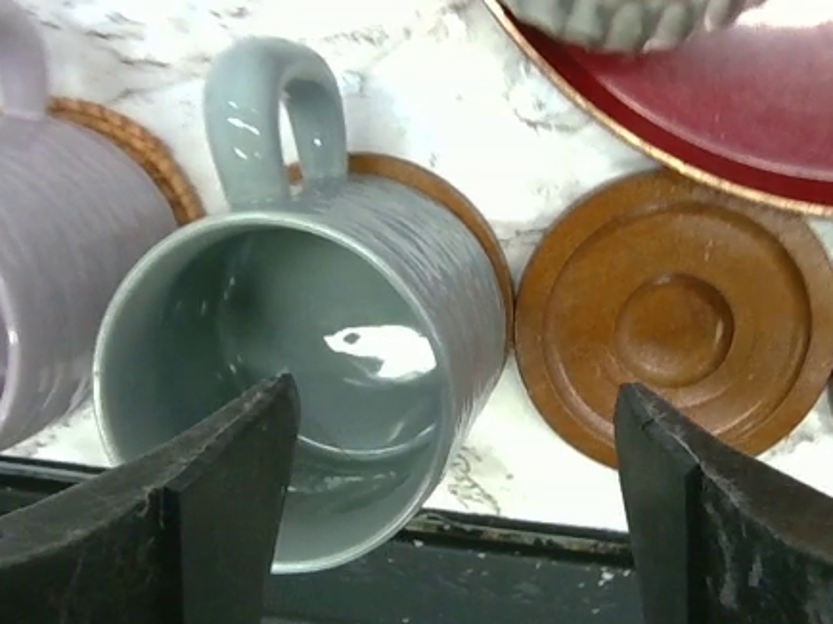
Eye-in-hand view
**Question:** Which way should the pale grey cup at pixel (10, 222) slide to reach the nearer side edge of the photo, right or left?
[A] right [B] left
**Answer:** B

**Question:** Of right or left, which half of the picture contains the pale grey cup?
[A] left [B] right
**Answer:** A

